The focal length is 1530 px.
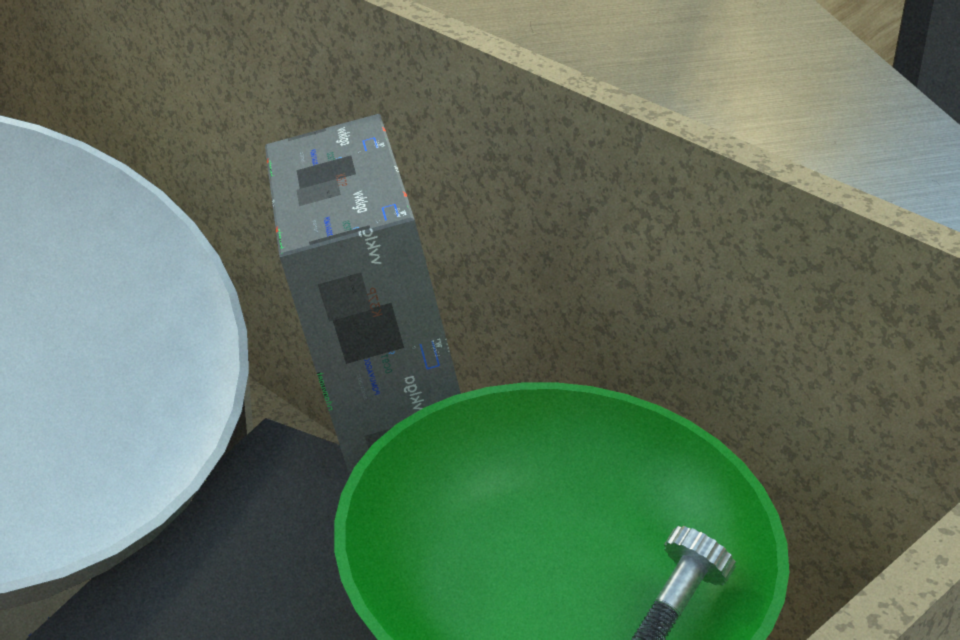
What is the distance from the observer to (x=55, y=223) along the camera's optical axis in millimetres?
555

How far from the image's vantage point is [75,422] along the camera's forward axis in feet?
1.748

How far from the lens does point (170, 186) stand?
2.325 ft

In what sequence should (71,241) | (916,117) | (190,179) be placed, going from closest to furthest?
(71,241), (190,179), (916,117)

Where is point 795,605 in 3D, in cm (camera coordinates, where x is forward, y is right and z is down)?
(51.8, 10.7, 9.7)

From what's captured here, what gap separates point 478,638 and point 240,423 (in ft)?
0.799

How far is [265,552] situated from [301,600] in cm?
2.5

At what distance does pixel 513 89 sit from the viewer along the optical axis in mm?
516

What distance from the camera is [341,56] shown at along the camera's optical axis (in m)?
0.576

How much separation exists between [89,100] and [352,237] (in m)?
0.341

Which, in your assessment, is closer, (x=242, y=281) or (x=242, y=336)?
(x=242, y=336)

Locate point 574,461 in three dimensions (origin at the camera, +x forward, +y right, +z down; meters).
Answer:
(0.457, 0.028, 0.042)

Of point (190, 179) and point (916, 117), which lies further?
point (916, 117)

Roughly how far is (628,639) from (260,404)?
1.086 ft

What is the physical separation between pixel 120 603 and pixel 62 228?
16.6 cm

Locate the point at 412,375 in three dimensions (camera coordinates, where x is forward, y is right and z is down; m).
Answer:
(0.461, -0.020, 0.017)

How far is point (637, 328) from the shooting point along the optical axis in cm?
51.9

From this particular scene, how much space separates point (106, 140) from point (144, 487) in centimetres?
27.8

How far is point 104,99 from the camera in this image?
2.364 ft

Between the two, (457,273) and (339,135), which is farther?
(457,273)

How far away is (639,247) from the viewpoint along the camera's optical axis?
503mm

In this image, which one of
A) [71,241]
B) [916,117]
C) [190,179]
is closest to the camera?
[71,241]

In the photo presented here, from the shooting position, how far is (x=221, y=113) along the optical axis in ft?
2.140
